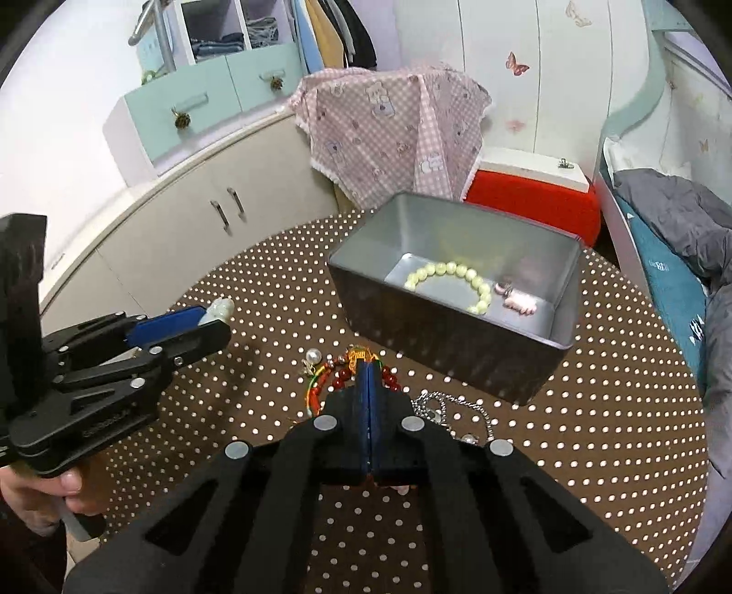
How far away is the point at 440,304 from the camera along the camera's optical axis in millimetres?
130

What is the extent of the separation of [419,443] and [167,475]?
19.9 centimetres

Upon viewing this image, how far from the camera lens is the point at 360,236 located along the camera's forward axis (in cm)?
18.7

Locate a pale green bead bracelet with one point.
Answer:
(451, 277)

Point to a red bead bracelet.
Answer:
(341,377)

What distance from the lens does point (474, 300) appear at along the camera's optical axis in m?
0.204

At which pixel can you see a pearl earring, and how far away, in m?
[312, 355], 0.193 m

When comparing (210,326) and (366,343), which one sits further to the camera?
(366,343)

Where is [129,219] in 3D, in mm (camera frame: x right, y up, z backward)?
(-560, 189, -479)

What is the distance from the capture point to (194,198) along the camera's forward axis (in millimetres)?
629

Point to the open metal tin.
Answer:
(517, 366)

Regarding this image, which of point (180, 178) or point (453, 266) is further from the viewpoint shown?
point (180, 178)

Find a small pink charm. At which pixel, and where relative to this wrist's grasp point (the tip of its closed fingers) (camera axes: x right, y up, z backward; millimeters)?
(519, 299), offset (116, 35, -63)

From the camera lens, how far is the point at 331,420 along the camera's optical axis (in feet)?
0.254

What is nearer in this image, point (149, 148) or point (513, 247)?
point (513, 247)

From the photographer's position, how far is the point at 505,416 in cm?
14.7

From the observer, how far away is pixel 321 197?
1104mm

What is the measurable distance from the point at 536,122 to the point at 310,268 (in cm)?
149.6

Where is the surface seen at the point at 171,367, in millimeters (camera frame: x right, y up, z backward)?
(-95, -34, -112)

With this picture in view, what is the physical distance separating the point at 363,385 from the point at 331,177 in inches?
42.42

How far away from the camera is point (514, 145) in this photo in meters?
1.204
